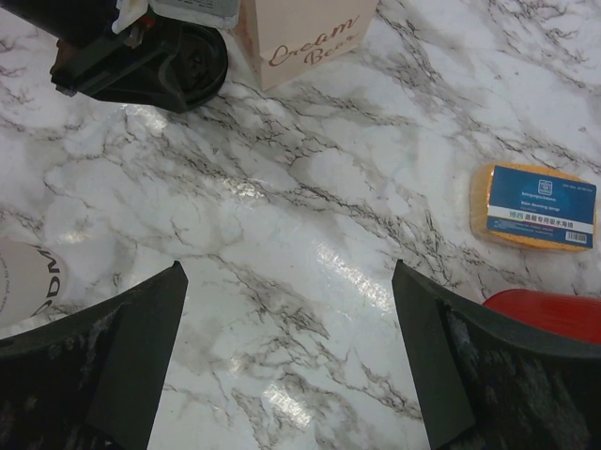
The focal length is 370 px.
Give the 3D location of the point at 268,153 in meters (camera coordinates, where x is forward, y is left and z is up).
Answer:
(0.359, 0.034, 0.072)

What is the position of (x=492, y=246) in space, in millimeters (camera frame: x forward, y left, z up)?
(363, -187, -19)

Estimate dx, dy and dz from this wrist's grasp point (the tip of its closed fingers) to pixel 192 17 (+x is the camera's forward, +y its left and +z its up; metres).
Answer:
(0.030, 0.048, 0.122)

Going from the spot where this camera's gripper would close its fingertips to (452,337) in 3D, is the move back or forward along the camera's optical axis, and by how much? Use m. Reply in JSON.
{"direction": "back", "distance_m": 0.057}

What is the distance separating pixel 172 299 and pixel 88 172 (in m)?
0.275

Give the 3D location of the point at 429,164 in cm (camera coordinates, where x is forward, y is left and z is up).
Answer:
(36.6, -12.6, 6.2)

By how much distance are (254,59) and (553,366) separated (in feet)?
1.090

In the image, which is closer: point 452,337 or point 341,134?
point 452,337

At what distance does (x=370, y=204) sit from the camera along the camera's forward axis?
0.359 metres

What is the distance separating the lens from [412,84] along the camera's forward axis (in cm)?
37.3

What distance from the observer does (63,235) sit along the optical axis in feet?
1.120

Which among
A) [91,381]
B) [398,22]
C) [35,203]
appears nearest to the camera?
[91,381]

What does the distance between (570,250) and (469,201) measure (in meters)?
0.099

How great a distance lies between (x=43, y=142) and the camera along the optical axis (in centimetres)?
34.8

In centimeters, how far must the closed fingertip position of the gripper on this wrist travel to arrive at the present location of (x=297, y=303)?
20.5

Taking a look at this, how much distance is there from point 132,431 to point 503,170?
34.6 cm

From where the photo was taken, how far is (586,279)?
36.4cm

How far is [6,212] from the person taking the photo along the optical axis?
0.340m

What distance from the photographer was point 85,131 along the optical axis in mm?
351

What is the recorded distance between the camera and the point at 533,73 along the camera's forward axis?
1.252ft

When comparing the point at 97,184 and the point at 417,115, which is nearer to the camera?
the point at 97,184

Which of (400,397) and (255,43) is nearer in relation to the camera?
(255,43)

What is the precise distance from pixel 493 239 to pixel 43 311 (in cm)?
42.4

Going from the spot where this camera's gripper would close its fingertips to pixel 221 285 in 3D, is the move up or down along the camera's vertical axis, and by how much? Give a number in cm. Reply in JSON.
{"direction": "down", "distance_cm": 3.5}

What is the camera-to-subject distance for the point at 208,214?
350 mm

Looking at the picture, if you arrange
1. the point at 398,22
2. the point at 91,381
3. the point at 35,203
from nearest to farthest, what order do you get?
the point at 91,381, the point at 35,203, the point at 398,22

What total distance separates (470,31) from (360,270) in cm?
27.6
